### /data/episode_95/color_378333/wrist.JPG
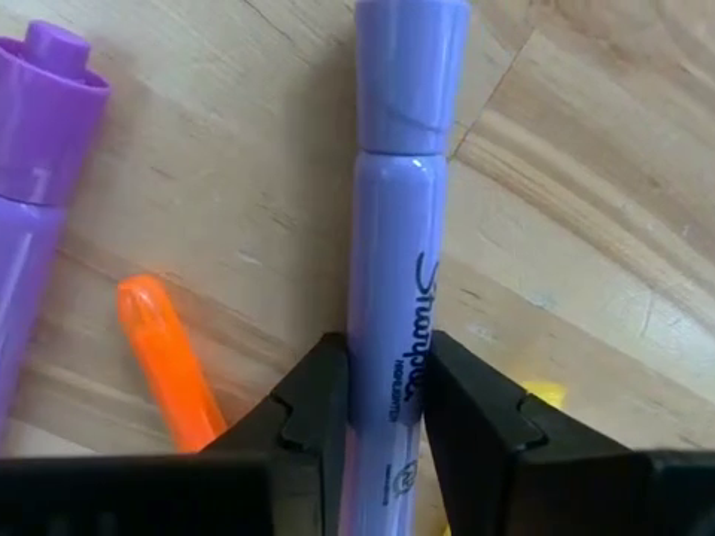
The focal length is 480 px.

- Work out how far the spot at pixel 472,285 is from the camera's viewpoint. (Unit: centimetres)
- 11.0 cm
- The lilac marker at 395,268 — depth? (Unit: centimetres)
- 8.2 cm
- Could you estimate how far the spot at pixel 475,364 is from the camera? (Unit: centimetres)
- 8.8 cm
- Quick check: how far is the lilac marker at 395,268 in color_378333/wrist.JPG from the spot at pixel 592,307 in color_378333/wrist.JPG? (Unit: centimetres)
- 5.7 cm
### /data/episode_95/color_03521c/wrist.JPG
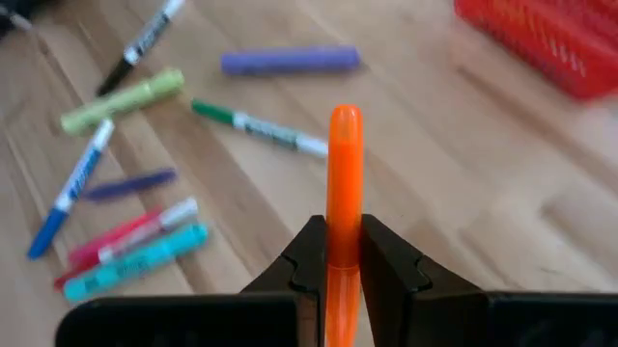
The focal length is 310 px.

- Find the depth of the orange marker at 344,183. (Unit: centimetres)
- 9.2 cm
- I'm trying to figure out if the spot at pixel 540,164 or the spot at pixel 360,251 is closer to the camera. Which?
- the spot at pixel 360,251
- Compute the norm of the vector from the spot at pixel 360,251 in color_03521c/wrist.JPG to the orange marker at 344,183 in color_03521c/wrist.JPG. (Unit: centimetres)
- 2.1 cm
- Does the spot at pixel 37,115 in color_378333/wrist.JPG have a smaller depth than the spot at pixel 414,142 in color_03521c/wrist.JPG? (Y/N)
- Y
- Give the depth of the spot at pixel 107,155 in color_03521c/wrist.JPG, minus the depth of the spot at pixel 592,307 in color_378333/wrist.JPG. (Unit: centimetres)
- 18.2 cm
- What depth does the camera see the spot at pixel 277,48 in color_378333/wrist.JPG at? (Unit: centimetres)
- 9.0 cm
